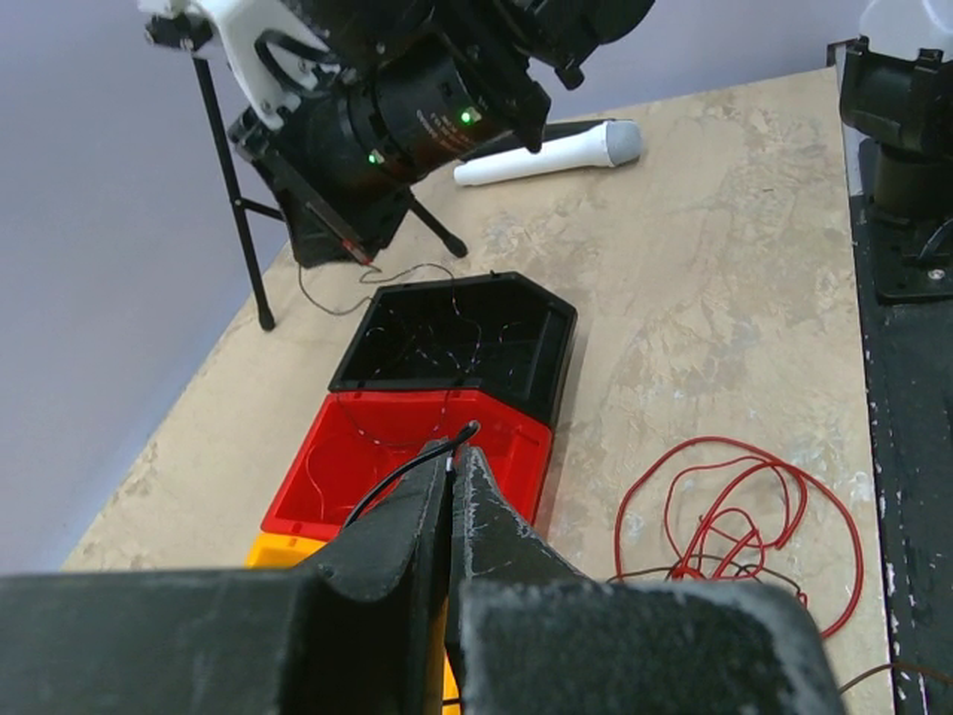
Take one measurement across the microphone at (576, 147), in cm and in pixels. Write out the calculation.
True span ≈ 22.4 cm
Opposite edges: (461, 164), (640, 139)
Span in the image = √((640 - 461)² + (164 - 139)²) = 181 px
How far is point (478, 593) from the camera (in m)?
0.033
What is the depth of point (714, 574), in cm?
35.3
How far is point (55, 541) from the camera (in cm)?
60.4
